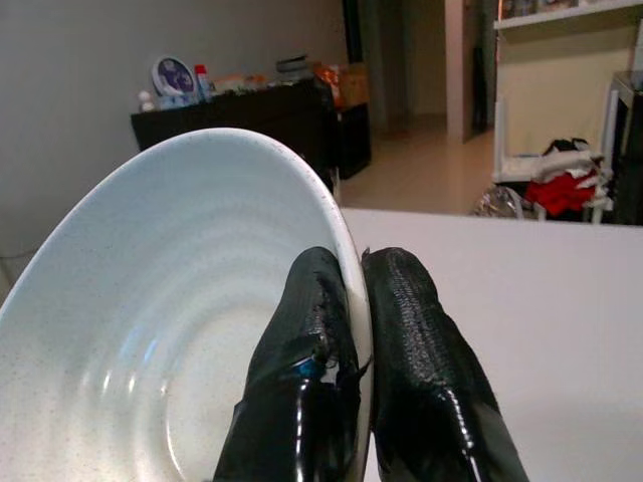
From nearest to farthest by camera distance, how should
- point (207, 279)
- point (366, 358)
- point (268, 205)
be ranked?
1. point (366, 358)
2. point (268, 205)
3. point (207, 279)

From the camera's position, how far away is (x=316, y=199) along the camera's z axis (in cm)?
9.2

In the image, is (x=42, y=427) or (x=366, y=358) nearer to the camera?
(x=366, y=358)

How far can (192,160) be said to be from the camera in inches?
5.58

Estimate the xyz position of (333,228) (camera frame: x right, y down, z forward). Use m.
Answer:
(0.003, -0.002, 0.087)

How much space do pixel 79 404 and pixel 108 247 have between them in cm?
5.9

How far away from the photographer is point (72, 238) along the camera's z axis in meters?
0.16

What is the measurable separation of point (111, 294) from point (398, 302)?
0.13 m

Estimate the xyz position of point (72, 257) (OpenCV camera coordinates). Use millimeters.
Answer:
(-95, 8, 156)

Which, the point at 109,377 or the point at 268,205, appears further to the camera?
the point at 109,377

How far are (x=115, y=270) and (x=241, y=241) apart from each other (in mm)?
55

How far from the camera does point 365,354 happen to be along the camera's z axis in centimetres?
6.8

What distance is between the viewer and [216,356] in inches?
5.64

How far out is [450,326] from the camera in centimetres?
6.6

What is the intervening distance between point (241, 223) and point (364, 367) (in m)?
0.08

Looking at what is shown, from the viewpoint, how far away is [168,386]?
15.0 centimetres

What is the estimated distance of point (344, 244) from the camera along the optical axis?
8.3 cm

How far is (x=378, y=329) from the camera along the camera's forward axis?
0.230ft

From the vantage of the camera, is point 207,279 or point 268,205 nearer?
point 268,205

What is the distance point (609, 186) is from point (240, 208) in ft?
5.42

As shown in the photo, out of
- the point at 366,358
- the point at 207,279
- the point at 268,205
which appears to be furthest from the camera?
the point at 207,279

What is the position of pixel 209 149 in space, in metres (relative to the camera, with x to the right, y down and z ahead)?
(-0.037, -0.029, 0.136)
